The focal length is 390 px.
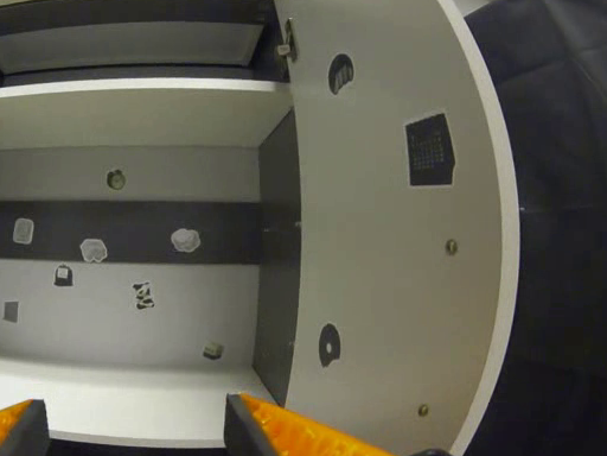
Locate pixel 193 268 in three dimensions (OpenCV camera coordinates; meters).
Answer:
(-0.189, 0.081, 0.639)

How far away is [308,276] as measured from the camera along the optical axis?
391mm

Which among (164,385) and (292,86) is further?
(164,385)

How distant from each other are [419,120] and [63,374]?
59.7 centimetres

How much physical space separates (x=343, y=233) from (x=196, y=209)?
398 millimetres

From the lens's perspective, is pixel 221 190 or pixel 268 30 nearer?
pixel 268 30

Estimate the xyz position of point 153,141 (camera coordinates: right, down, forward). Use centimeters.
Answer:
(-24.6, -16.9, 59.4)

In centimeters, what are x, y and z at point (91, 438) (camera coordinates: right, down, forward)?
(-20.1, 26.9, 31.0)

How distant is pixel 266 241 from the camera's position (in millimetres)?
618

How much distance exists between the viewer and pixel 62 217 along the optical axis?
0.56 metres

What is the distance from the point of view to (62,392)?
39.8cm

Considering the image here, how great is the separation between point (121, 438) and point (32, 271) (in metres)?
0.40

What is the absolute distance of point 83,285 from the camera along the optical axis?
567mm

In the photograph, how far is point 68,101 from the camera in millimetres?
364

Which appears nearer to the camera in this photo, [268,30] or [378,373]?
[378,373]

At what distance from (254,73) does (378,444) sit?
642 millimetres

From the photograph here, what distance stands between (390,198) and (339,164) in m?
0.08

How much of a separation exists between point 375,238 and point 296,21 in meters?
0.28

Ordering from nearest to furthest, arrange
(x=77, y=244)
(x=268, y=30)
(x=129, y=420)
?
(x=129, y=420) → (x=268, y=30) → (x=77, y=244)

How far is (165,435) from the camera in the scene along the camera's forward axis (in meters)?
0.35

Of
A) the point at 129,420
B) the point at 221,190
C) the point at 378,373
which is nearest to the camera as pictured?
the point at 378,373

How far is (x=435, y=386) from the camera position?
0.633 ft

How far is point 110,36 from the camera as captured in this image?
463 millimetres
